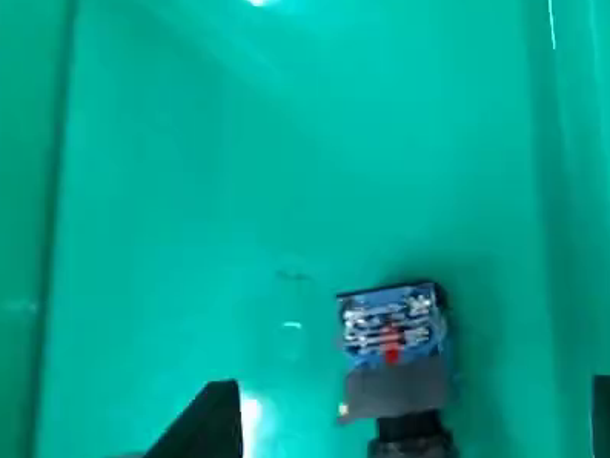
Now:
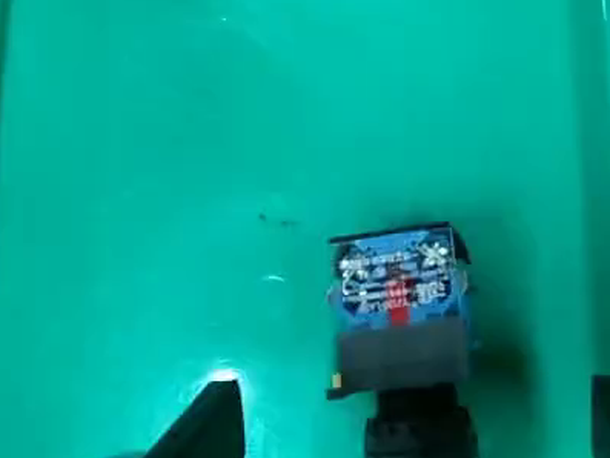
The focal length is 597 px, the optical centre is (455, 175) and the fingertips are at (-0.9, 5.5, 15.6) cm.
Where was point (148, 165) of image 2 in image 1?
[183, 228]
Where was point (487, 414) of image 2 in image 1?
[467, 435]
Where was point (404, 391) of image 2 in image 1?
[398, 417]
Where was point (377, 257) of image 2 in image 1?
[373, 309]
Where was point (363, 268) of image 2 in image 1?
[362, 318]
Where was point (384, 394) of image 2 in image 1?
[382, 420]
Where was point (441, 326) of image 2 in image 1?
[426, 364]
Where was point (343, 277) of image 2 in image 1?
[346, 325]
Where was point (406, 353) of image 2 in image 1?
[399, 387]
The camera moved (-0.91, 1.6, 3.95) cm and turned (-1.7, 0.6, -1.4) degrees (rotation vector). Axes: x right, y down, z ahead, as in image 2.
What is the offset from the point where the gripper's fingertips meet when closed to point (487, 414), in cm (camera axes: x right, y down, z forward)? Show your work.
Same point in image 1: (467, 435)
Lens distortion: small
Without the rotation = (467, 435) rotated by (1.7, -0.6, 1.4) degrees = (455, 414)
Parallax in x = 455 - 487 = -32 px
Pixels from centre = 455 - 455 = 0 px
Depth = (focal length * move right - pixels from centre * move ahead) / parallax = (597 * (-0.91) - 0 * 3.95) / (-32) = (-543.27 - 0) / (-32) = -543.27 / (-32) = 17.0 cm
Right of the camera = (x - centre x) * depth / focal length = (487 - 455) * 17.0 / 597 = 0.9 cm
Down from the camera = (y - centre y) * depth / focal length = (414 - 175) * 17.0 / 597 = 6.8 cm
From the fingertips = (right, down, depth) - fingertips = (0.9, 6.8, 17.0) - (-0.9, 5.5, 15.6) = (1.8, 1.3, 1.4) cm
Between the fingers? maybe
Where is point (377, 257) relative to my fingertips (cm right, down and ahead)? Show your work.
Same point in image 1: (373, 309)
Lens distortion: small
Without the rotation = (373, 309) rotated by (1.7, -0.6, 1.4) degrees = (364, 289)
Parallax in y = 289 - 257 = 32 px
Pixels from centre = 289 - 175 = 114 px
Depth = (focal length * move down - pixels from centre * move ahead) / parallax = (597 * 1.6 - 114 * 3.95) / 32 = (955.2 - 450.3) / 32 = 504.9 / 32 = 15.8 cm
Right of the camera = (x - centre x) * depth / focal length = (377 - 455) * 15.8 / 597 = -2.1 cm
Down from the camera = (y - centre y) * depth / focal length = (257 - 175) * 15.8 / 597 = 2.2 cm
From the fingertips = (right, down, depth) - fingertips = (-2.1, 2.2, 15.8) - (-0.9, 5.5, 15.6) = (-1.2, -3.3, 0.2) cm
Between the fingers? no
